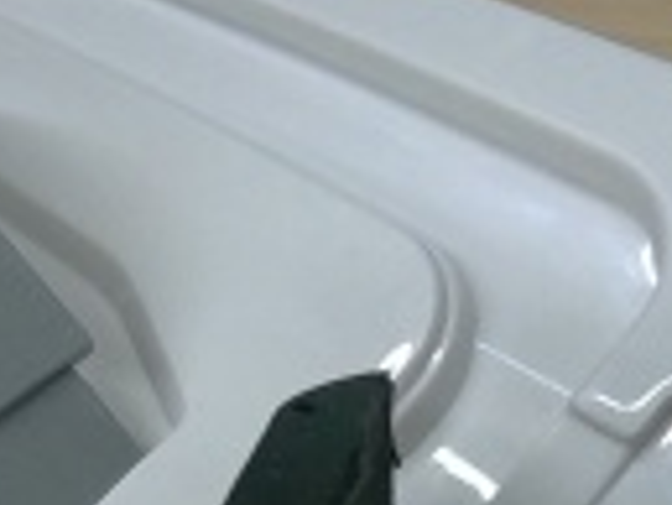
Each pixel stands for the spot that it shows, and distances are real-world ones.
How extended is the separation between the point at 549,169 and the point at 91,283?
75mm

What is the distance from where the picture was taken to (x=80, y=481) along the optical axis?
154 mm

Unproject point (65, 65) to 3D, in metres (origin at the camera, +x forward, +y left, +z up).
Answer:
(0.211, 0.045, 0.032)

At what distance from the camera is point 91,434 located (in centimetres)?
15.8

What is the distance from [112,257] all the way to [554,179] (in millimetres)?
70

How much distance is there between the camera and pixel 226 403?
0.505 ft

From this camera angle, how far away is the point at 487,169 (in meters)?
0.17

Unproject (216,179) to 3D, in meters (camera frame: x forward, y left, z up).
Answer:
(0.183, 0.017, 0.011)

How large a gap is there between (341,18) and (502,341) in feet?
0.22

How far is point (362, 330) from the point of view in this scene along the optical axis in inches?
5.98

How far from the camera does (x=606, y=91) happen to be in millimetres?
158

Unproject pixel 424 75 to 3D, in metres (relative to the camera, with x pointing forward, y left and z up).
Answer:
(0.174, -0.014, 0.026)

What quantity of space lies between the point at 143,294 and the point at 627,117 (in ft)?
0.25

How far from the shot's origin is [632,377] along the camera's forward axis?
10.8 cm

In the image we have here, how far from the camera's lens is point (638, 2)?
1.192 feet

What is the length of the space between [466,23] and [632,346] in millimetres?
79

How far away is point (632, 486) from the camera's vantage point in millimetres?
99
